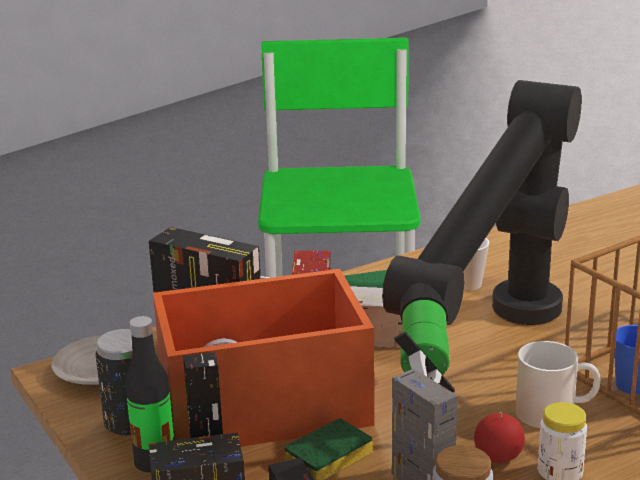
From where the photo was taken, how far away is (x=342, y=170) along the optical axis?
11.336 feet

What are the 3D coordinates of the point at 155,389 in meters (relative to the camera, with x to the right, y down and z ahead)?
(-0.228, 0.207, 1.614)

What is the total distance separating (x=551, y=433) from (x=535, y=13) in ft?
18.565

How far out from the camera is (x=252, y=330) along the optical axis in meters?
1.861

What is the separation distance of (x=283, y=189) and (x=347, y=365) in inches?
65.60

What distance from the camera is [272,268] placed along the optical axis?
3171 millimetres

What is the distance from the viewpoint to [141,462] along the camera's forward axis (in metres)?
1.665

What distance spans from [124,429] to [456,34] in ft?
16.799

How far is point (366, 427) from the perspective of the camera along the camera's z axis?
1.758m

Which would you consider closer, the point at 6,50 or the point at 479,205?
the point at 479,205

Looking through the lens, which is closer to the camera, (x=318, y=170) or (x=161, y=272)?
(x=161, y=272)

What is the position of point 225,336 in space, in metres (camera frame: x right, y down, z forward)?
(-0.151, 0.154, 1.854)

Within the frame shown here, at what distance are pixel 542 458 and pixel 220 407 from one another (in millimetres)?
453

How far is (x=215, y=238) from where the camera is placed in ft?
6.279

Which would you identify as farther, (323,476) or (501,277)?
(501,277)

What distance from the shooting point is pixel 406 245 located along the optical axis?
3146mm

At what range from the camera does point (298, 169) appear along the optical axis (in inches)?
136.66
